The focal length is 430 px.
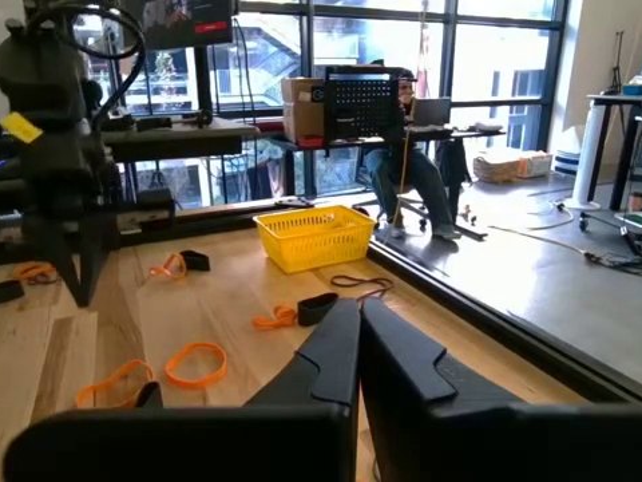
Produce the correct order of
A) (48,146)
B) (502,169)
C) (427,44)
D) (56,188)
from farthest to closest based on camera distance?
1. (502,169)
2. (427,44)
3. (56,188)
4. (48,146)

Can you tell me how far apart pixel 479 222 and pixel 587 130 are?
3.864ft

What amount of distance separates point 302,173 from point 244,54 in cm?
98.4

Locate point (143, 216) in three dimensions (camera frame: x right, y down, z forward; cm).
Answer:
(-17.3, -2.4, 42.3)

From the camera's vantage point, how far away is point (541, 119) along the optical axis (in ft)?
16.17

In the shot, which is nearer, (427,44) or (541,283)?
(541,283)

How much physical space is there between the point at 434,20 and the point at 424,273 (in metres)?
4.04

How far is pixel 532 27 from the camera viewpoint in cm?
443.8

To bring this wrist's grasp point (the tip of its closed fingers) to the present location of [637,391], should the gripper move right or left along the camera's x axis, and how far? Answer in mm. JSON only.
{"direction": "right", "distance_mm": 234}

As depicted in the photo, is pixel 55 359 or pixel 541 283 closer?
pixel 55 359

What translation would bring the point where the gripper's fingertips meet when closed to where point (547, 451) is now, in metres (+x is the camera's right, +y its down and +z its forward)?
(0.008, -0.002, -0.074)

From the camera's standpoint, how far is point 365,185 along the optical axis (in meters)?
3.61

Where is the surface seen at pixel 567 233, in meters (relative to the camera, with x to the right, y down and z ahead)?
(1.831, -0.055, 3.201)

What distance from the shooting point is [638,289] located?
233.5cm

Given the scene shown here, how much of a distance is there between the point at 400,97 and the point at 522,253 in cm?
131.3

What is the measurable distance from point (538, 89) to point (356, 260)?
503.8 centimetres

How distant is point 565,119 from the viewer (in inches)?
189.42

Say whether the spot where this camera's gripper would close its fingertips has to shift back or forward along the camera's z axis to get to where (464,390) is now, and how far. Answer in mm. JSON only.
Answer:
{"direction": "back", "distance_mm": 48}

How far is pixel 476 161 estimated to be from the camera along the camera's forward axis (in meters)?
4.60

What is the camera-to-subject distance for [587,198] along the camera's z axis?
3640 mm

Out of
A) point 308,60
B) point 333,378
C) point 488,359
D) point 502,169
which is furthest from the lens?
point 502,169

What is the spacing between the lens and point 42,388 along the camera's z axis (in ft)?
1.22

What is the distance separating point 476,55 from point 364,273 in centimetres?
436.7

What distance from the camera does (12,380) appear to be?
1.249 feet

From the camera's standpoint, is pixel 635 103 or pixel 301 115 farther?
pixel 635 103

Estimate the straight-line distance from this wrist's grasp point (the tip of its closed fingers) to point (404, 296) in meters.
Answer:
0.42

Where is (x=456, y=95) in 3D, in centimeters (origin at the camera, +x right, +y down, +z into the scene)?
(135.0, -144.1, 430.1)
